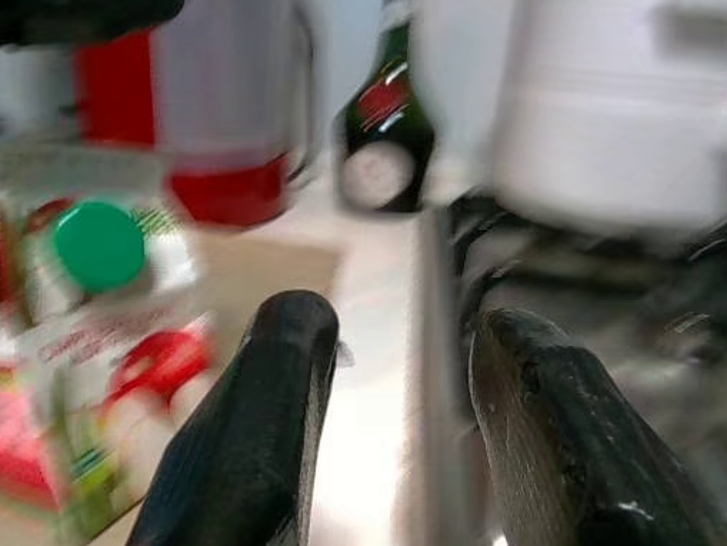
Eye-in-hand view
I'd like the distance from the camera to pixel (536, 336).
about 3.3 inches
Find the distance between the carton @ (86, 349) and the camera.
about 7.1 inches
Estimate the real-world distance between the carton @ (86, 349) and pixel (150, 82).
about 12.4 inches
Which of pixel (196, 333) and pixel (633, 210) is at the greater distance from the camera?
pixel (633, 210)
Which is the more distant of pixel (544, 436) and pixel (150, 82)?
pixel (150, 82)
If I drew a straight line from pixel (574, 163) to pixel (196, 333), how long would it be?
about 11.8 inches
